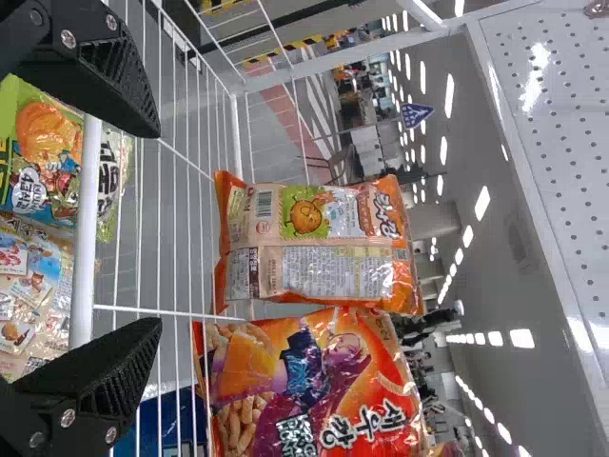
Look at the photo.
Operator: Which is at less depth: point (346,307) or point (272,408)?
1) point (346,307) 2) point (272,408)
Robot: 2)
Operator: Find out if point (41,200) is farther than 8 inches from the camera
1) No 2) Yes
Robot: 2)
Operator: Estimate the camera's range to point (380,387).
1) 29.9 inches 2) 125.8 inches 3) 14.6 inches 4) 61.3 inches
Robot: 3)
Operator: Camera-to-point (270,425) range?
1) 8.0 inches 2) 13.3 inches
Robot: 2)
Operator: Depth reading at point (551,134)?
1) 16.6 inches 2) 32.9 inches 3) 8.4 inches
Robot: 1)
Operator: Distance, point (380,387) to point (41,200)?
1) 36.8 inches 2) 80.8 inches 3) 7.6 inches 4) 16.7 inches
Robot: 4)
Operator: Could you estimate how far point (404,364) is from the camera?
1) 10.3 inches 2) 15.6 inches
Robot: 2)
Operator: If you measured straight from point (272,408) to point (270,425) with a ruler, what would you get?
Robot: 0.5 inches.
